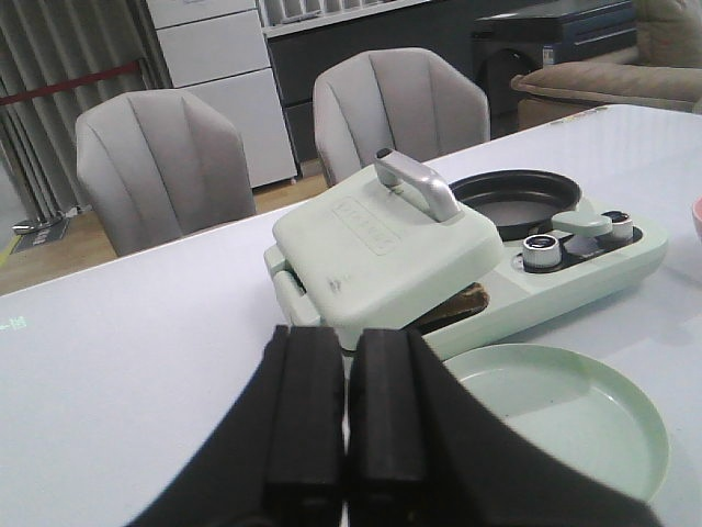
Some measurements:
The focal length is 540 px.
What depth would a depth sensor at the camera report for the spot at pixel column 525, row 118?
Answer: 193.6 centimeters
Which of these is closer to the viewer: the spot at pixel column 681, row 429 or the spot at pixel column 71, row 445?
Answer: the spot at pixel column 681, row 429
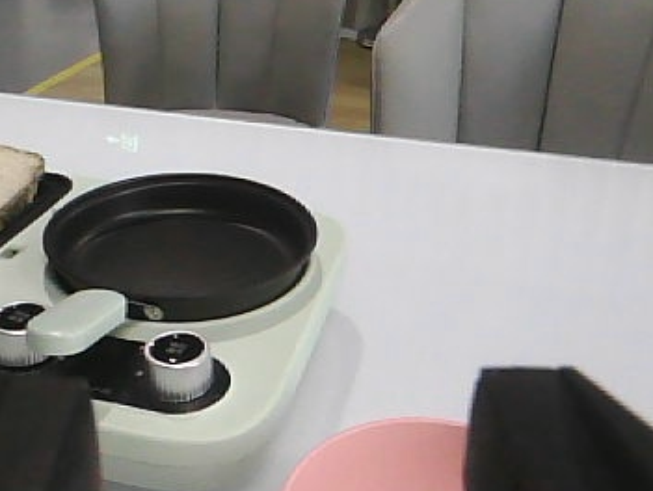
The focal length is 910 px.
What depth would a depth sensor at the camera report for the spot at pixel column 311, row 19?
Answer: 171.1 centimeters
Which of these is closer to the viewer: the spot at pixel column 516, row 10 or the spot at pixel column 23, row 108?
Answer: the spot at pixel column 23, row 108
